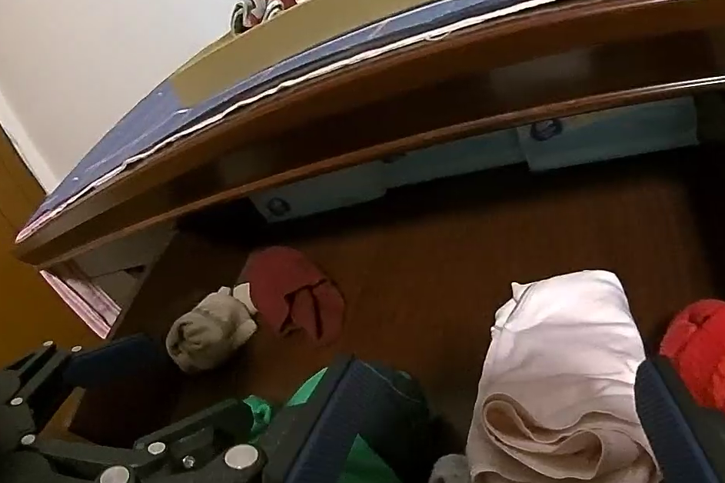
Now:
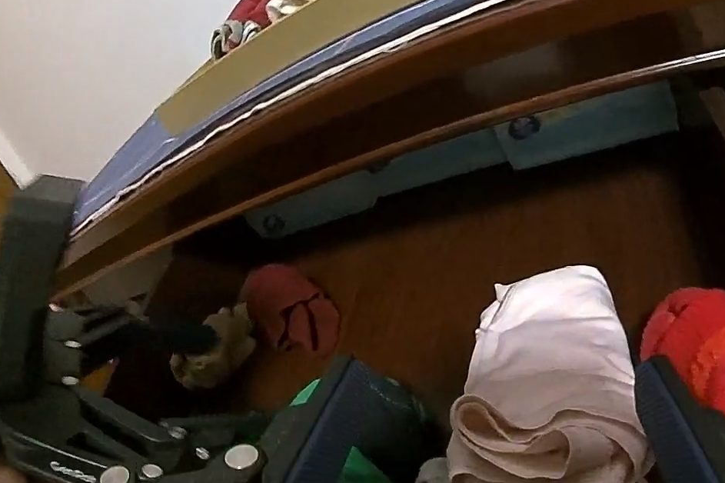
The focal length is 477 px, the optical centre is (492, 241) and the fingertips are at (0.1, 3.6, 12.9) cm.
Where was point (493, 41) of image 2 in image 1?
[533, 40]
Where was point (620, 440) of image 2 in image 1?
[643, 443]
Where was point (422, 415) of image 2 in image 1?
[432, 411]
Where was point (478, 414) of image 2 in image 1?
[502, 413]
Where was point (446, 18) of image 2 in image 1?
[491, 12]
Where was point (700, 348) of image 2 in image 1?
[722, 359]
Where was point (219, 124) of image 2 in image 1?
[240, 99]
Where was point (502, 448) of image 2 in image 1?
[530, 448]
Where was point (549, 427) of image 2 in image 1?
[576, 428]
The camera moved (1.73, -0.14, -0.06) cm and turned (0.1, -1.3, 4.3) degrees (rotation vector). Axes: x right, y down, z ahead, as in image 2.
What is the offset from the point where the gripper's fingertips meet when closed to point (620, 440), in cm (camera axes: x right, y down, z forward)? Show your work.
Same point in image 1: (643, 443)
Lens distortion: too large to triangulate
Depth ≈ 15.4 cm
Right of the camera ≈ 4.5 cm
Down from the camera ≈ 7.1 cm
Offset = (right, down, depth) - fingertips = (4.5, 7.1, 15.4) - (0.1, 3.6, 12.9) = (4.4, 3.5, 2.5) cm
If I closed now, would that point be between the fingertips? no
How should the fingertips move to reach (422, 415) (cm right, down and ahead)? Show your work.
Same point in image 1: (432, 411)
Lens distortion: small
Without the rotation = (432, 411) rotated by (-0.1, 1.3, -4.3) degrees = (456, 415)
Shift in x = 456 - 422 = 34 px
Pixels from centre = 456 - 492 = -36 px
Depth = (focal length * move right - pixels from centre * move ahead) / shift = (477 * 1.73 - (-36) * (-0.06)) / 34 = (825.21 - 2.16) / 34 = 823.05 / 34 = 24.2 cm
Right of the camera ≈ -3.7 cm
Down from the camera ≈ 9.4 cm
Offset = (right, down, depth) - fingertips = (-3.7, 9.4, 24.2) - (0.1, 3.6, 12.9) = (-3.8, 5.8, 11.3) cm
If I closed now, would that point be between the fingertips? no
